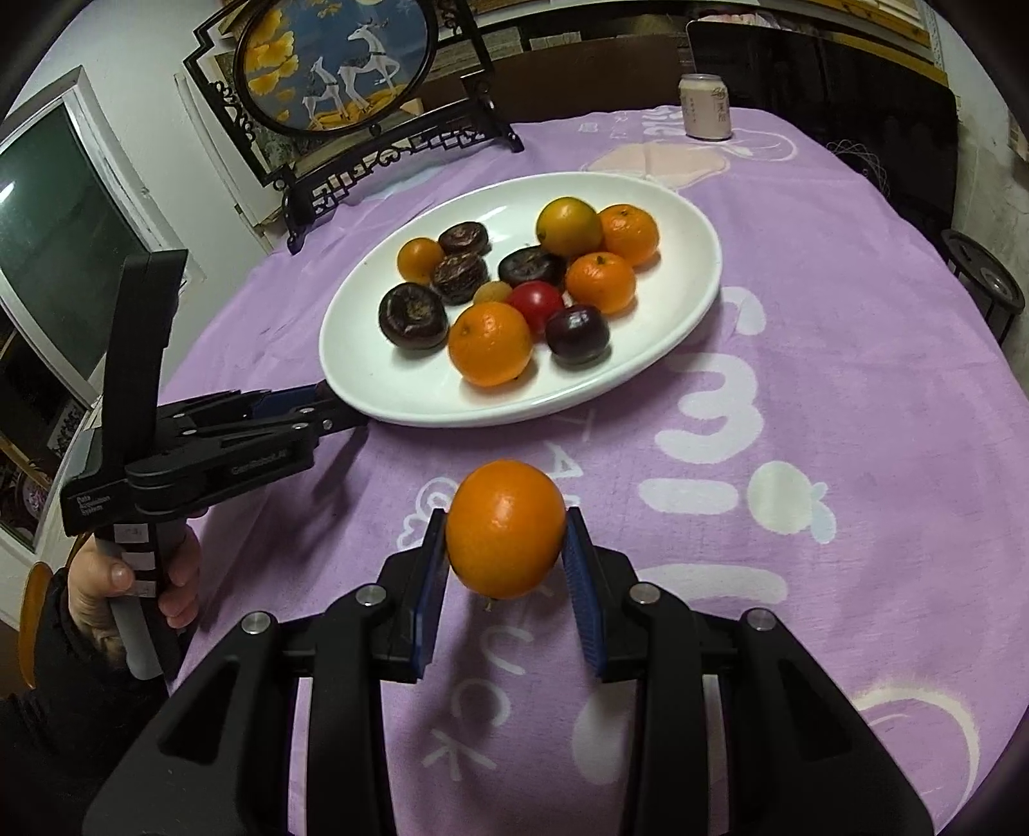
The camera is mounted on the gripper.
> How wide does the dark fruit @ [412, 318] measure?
41 mm
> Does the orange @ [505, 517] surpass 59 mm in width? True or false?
False
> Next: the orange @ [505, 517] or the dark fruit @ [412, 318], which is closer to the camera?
The orange
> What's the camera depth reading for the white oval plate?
225 mm
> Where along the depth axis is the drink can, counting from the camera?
333 mm
